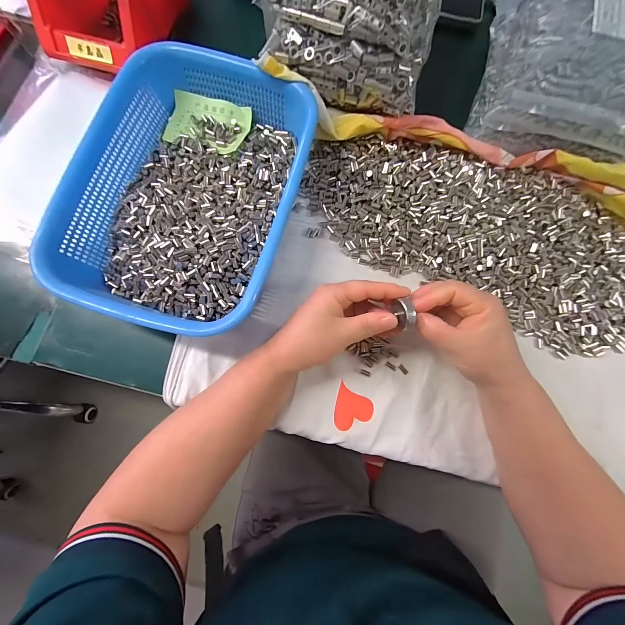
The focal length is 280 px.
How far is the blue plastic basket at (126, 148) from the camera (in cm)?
29.6
